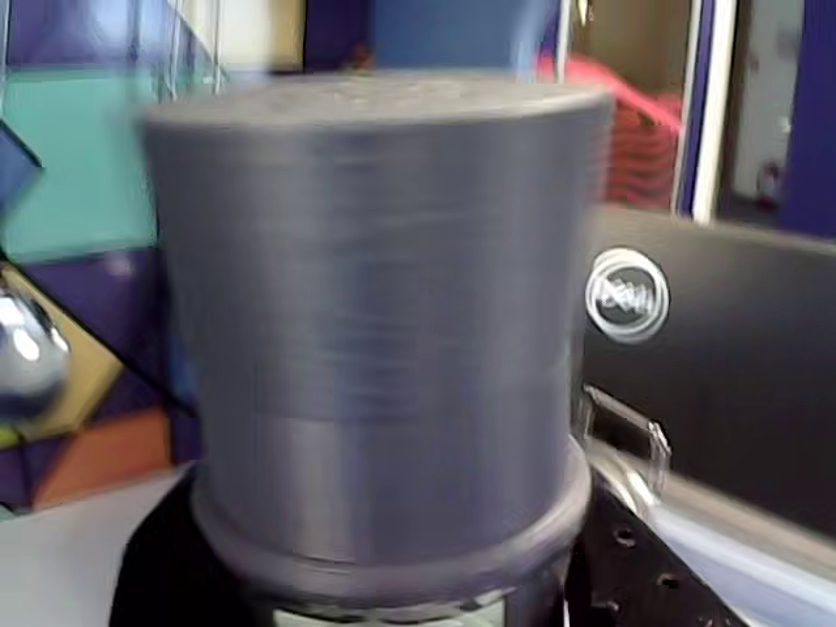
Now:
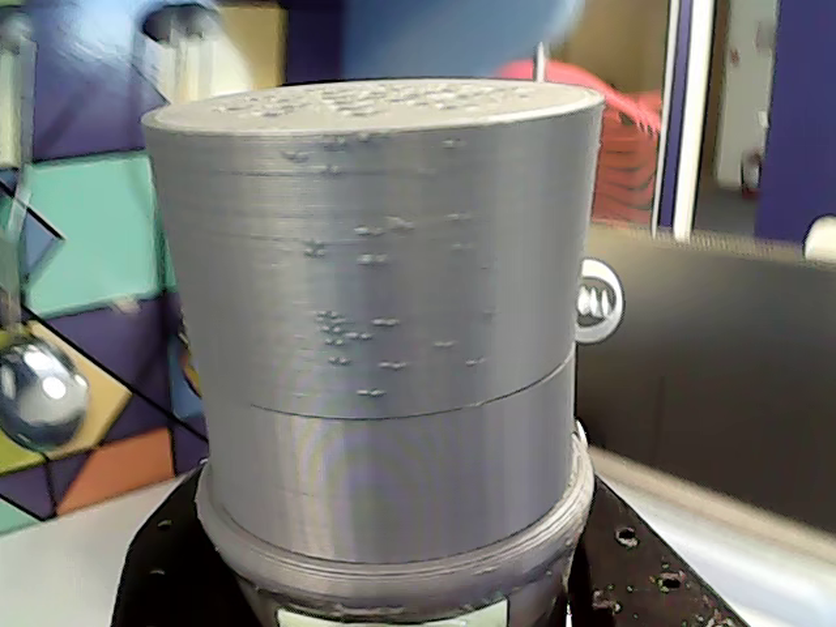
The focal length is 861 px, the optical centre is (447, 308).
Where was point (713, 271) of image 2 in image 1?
[768, 262]
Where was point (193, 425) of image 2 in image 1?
[194, 408]
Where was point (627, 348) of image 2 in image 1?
[669, 347]
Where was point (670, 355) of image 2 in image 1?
[718, 355]
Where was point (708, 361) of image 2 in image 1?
[760, 361]
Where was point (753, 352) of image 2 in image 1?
[810, 352]
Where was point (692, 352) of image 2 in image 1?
[743, 351]
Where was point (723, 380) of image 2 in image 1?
[776, 383]
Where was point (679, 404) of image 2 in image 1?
[726, 409]
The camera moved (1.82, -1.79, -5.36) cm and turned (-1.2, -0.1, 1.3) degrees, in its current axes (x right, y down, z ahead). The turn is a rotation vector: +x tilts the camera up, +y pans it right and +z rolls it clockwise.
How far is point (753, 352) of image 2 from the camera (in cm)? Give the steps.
In image 1: (810, 352)
Lens distortion: too large to triangulate
Depth by eye: about 55.6 cm
